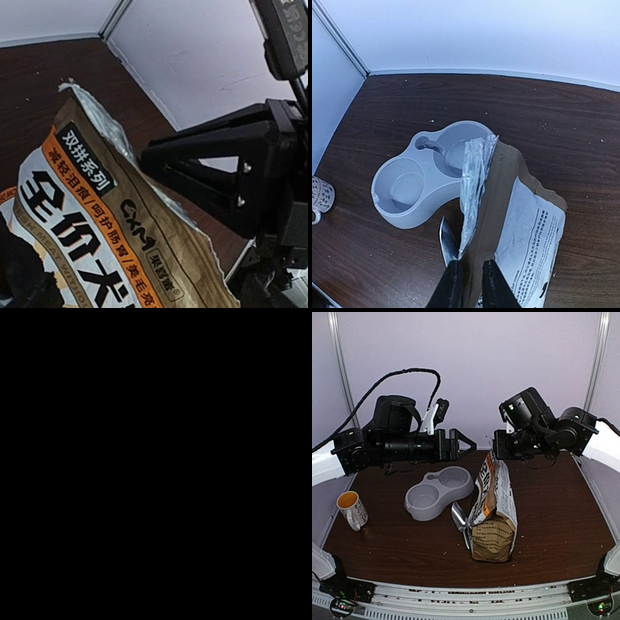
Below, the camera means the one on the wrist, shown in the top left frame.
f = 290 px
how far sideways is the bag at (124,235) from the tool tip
left 1.9 cm
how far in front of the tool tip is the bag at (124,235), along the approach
about 8.8 cm
